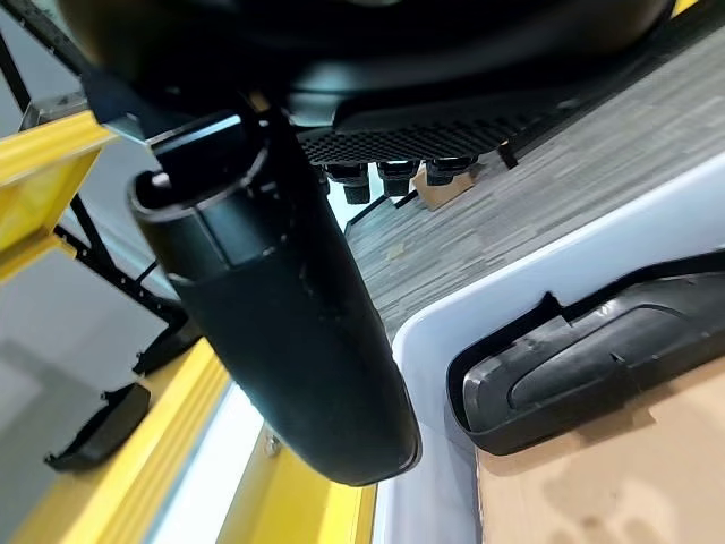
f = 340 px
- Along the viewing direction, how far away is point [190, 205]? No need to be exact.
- Approximately 5 cm
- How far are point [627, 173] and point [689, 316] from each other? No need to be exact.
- Approximately 87 cm
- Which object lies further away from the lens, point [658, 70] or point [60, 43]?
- Point [658, 70]
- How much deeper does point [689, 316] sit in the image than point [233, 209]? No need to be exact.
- Approximately 23 cm
